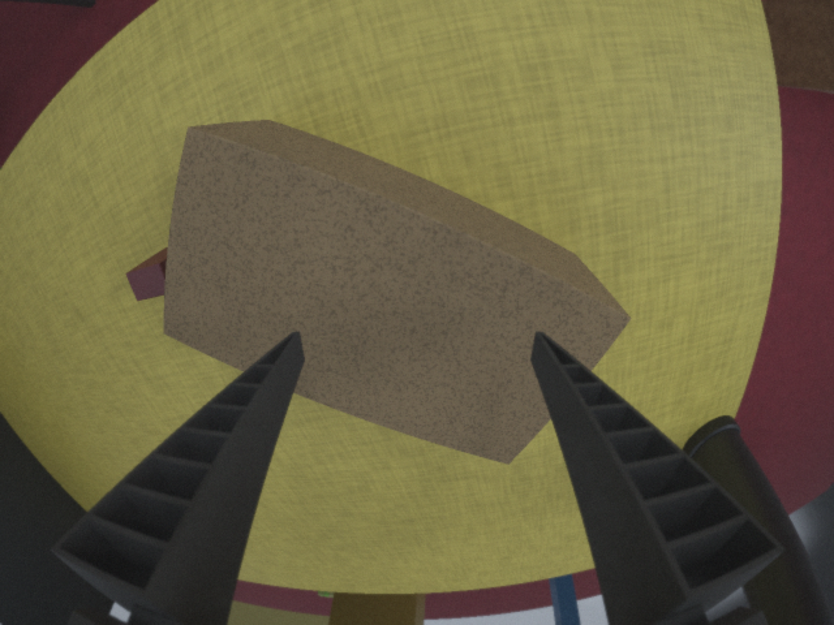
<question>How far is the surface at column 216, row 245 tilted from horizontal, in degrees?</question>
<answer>0</answer>
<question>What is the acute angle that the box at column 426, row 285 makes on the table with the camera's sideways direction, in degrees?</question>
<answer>24</answer>
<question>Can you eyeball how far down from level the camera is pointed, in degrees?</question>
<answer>61</answer>
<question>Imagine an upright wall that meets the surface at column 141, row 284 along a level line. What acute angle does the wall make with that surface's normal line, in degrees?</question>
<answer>0</answer>
